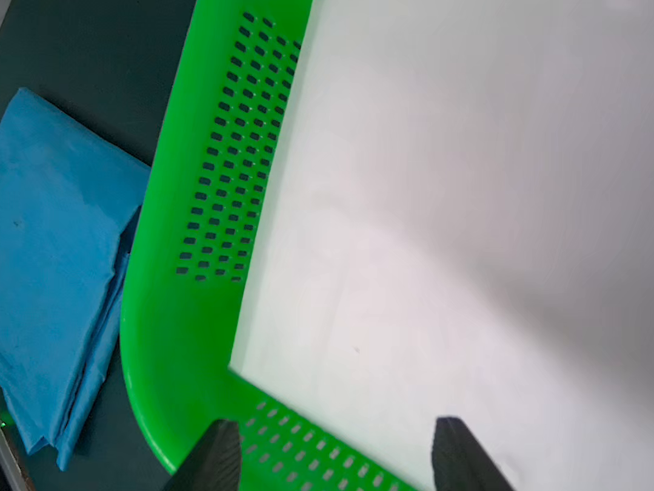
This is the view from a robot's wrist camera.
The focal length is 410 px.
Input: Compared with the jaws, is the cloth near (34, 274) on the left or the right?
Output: Left.
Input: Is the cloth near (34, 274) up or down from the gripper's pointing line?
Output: Down.
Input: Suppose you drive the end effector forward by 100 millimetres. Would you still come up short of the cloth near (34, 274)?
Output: Yes.
